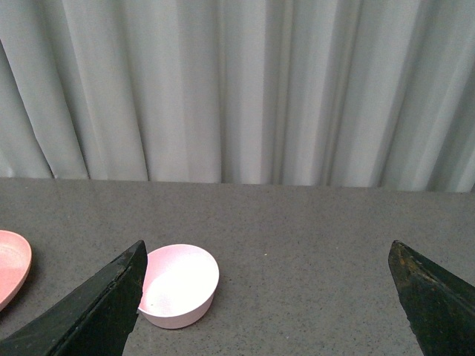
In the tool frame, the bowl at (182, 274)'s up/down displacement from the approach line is 11.4 in down.
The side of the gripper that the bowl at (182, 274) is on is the left.
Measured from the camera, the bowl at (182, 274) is 18.3 in away.
